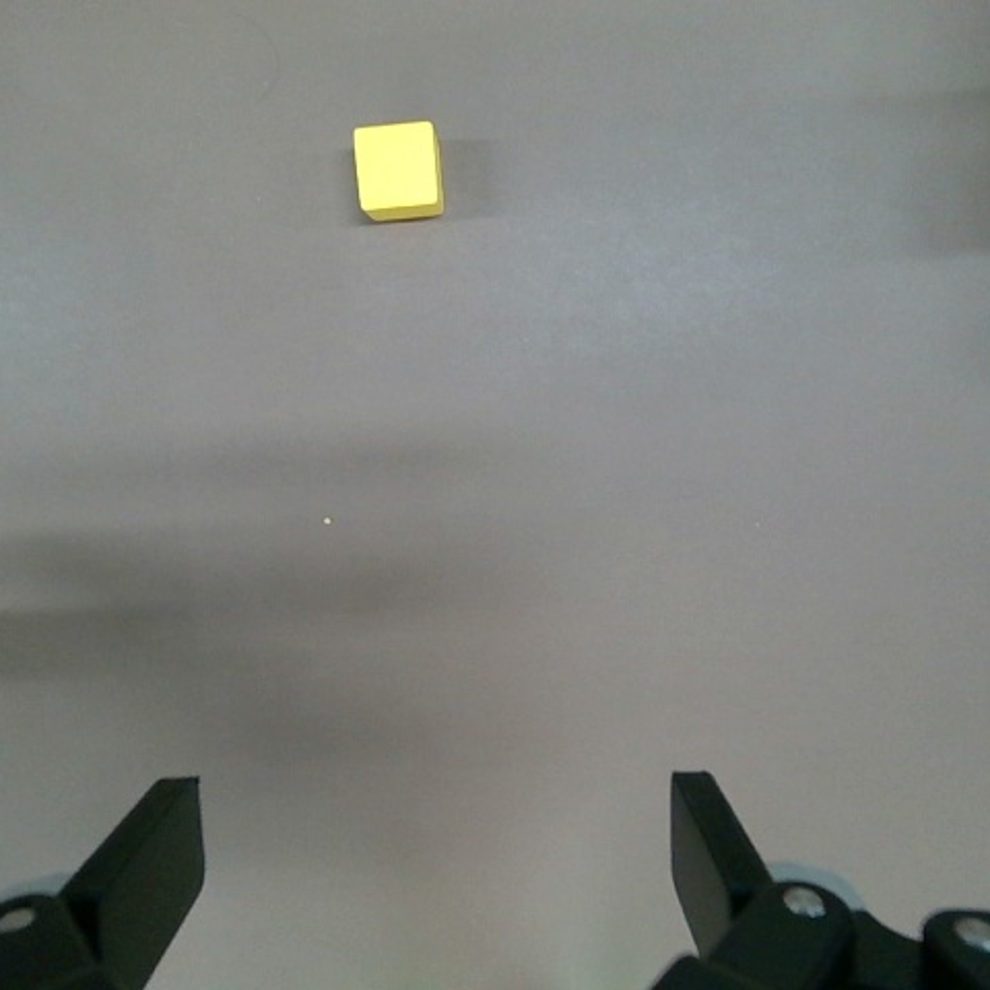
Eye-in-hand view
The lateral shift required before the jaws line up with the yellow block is 42 millimetres left.
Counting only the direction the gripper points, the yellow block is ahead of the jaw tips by 359 millimetres.
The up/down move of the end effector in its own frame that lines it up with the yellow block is 217 millimetres up.
